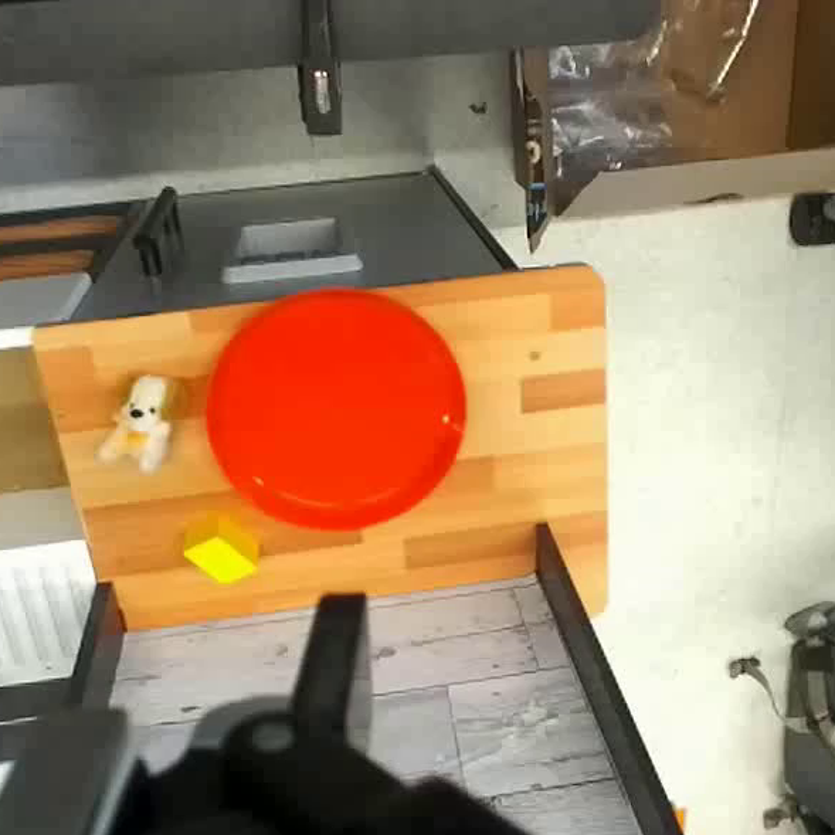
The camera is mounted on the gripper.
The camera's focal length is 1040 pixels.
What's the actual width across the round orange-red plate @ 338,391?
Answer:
The physical width of the round orange-red plate @ 338,391 comes out to 7.0in.
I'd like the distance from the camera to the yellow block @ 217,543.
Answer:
The z-distance from the camera to the yellow block @ 217,543 is 28.0in.
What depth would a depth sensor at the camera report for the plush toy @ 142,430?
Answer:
Measured from the camera, the plush toy @ 142,430 is 27.6in away.
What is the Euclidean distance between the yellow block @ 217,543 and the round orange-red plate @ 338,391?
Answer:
The estimated distance from the round orange-red plate @ 338,391 to the yellow block @ 217,543 is 5.3in.
